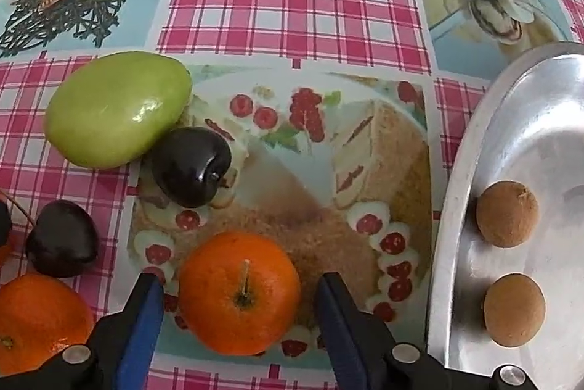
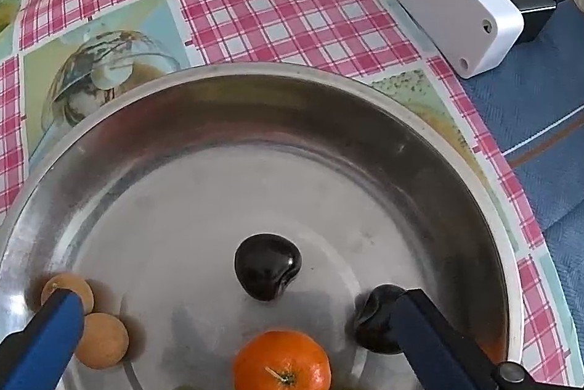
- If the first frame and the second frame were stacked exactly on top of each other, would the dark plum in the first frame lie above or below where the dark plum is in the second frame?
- Above
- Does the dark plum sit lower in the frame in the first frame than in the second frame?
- No
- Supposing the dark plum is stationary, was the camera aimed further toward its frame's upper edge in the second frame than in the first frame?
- Yes
